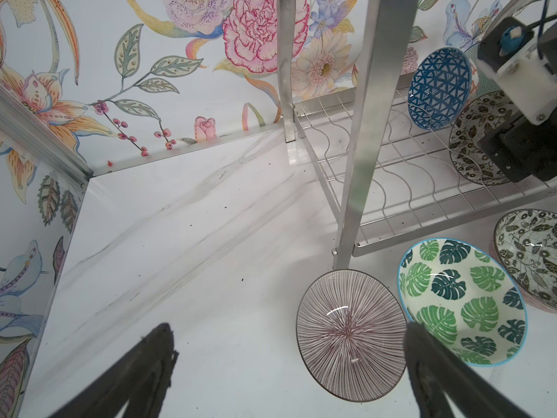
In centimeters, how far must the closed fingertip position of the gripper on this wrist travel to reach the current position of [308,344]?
18.7

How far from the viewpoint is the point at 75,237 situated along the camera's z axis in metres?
0.422

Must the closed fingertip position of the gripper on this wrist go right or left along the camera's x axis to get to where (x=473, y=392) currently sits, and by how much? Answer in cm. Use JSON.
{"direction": "right", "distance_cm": 4.7}

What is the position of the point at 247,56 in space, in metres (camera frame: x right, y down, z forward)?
(-0.056, -0.266, 0.433)

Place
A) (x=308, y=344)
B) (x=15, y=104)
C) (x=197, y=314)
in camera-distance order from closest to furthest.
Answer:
(x=308, y=344)
(x=197, y=314)
(x=15, y=104)

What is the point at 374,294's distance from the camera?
269mm

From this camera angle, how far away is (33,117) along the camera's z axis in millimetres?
431

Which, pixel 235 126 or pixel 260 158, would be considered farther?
pixel 235 126

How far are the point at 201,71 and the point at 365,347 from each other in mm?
485

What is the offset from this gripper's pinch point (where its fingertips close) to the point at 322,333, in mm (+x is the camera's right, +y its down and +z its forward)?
(49, 89, 183)

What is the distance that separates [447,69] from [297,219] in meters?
0.328

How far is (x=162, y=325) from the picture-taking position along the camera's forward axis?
9.6 centimetres

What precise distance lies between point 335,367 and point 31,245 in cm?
51.4

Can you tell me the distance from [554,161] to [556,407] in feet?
0.763

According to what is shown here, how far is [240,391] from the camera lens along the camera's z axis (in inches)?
10.86

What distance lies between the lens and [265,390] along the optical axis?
27.3 centimetres

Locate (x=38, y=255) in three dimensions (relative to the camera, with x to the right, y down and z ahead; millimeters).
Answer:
(-408, 74, 420)

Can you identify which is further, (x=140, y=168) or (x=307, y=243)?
(x=140, y=168)

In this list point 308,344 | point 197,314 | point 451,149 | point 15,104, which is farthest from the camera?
point 15,104

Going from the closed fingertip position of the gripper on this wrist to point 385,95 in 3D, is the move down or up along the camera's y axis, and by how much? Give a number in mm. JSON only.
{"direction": "up", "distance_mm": 107}

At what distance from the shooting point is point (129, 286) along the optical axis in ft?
1.182

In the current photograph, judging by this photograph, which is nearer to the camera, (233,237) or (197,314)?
(197,314)

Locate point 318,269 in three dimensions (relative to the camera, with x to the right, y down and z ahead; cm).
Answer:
(5.7, 8.1, 33.6)

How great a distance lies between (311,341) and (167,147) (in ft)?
1.566

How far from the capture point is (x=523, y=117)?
227 millimetres

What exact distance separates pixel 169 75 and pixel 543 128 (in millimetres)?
530

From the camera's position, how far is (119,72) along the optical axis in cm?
41.1
